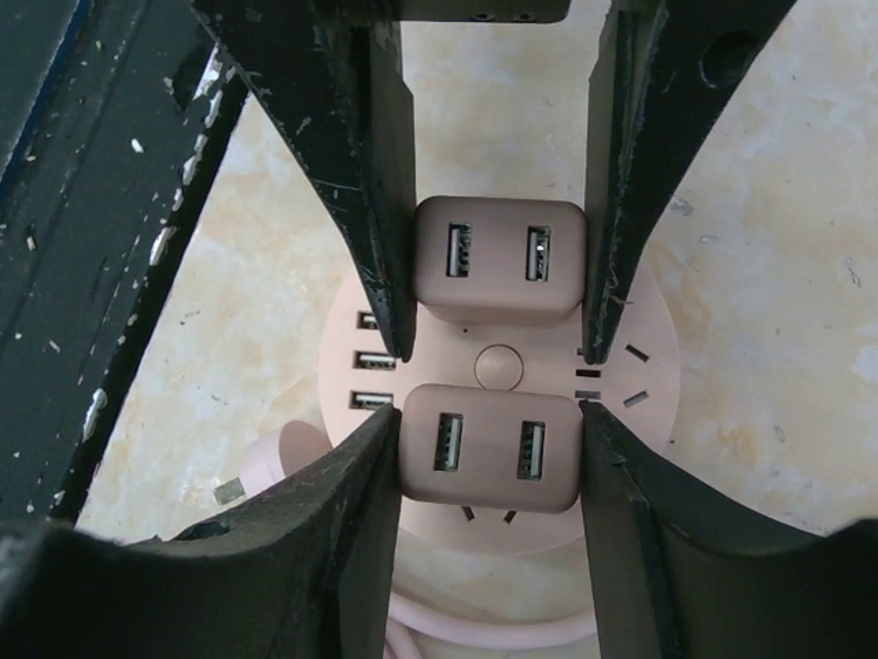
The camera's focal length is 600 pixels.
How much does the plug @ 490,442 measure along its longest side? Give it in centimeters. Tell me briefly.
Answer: Roughly 3.9 centimetres at its longest.
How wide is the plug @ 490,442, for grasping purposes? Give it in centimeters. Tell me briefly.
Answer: The plug @ 490,442: about 2.5 centimetres.
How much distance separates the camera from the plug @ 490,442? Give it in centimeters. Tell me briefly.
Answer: About 12.8 centimetres from the camera.
